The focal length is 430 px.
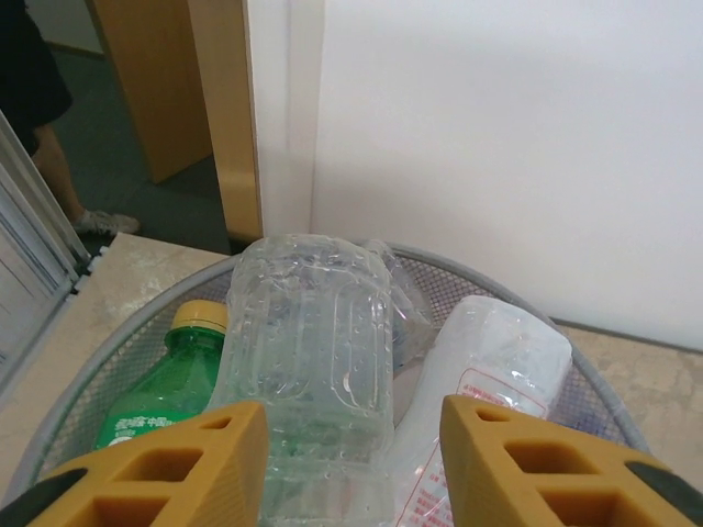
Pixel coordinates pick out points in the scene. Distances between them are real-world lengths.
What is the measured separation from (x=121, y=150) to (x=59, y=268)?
4.404 feet

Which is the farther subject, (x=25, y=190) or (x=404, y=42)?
(x=25, y=190)

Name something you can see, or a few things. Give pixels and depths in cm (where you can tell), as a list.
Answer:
- crushed clear bottle (320, 331)
- green bottle (166, 396): 16.6 cm

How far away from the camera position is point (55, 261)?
52.5cm

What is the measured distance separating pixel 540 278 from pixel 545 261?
32mm

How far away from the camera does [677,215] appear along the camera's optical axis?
413mm

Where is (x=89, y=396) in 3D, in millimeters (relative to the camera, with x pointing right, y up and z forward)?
(-112, -59, 184)

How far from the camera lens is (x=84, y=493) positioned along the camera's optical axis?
5.8 cm

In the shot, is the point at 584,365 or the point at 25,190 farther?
the point at 25,190

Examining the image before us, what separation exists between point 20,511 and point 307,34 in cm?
37.1

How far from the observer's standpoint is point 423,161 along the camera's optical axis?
1.408 feet

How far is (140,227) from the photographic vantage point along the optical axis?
1470 mm

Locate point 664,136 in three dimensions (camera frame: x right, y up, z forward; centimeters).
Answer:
(26.7, 10.5, 35.7)

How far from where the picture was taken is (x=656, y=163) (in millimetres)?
375

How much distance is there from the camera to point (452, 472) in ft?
0.273

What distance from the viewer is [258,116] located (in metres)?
0.428

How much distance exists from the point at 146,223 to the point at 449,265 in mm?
1468
